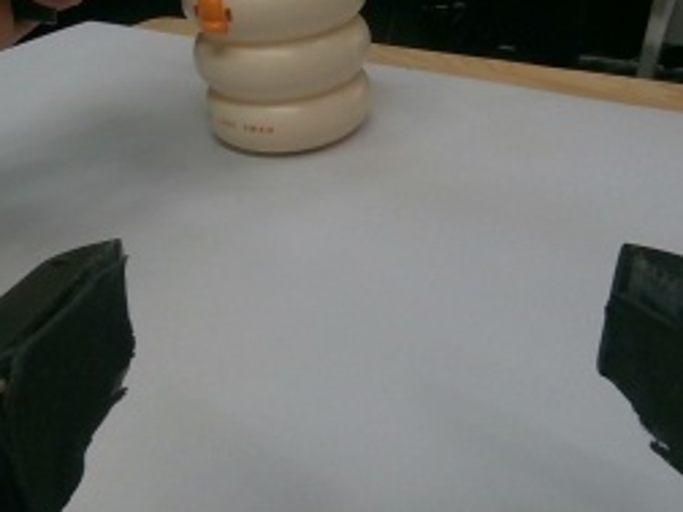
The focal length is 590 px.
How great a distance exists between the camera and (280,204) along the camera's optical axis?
0.297 m

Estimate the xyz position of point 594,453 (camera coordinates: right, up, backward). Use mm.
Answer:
(74, -58, -177)

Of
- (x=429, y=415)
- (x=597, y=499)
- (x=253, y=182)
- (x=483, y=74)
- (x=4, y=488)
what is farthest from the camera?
(x=483, y=74)

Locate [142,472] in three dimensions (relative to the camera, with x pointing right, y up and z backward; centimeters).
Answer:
(-6.1, -6.7, -17.9)

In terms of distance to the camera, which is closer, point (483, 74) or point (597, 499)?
point (597, 499)

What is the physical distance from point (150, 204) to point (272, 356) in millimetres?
134

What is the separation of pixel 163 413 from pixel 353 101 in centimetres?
21.1

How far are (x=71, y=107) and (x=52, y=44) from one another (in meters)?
0.189

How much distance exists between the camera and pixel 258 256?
0.864ft

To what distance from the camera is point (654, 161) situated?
308 millimetres

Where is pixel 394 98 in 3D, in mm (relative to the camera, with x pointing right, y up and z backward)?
(35, 105, -395)

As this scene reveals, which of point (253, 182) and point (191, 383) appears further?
point (253, 182)

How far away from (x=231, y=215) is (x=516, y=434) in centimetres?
17.1

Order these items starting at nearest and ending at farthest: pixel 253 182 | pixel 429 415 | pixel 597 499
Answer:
pixel 597 499, pixel 429 415, pixel 253 182

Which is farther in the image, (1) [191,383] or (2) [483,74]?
(2) [483,74]

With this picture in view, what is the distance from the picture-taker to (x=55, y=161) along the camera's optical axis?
1.161ft

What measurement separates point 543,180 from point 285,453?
0.195 meters

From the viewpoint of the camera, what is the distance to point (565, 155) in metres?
0.319

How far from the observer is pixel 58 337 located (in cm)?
7.0

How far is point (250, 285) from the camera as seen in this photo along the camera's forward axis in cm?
24.8

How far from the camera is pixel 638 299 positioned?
0.288 ft

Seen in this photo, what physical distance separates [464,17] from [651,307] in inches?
78.40

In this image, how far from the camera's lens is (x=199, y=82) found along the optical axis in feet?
1.463
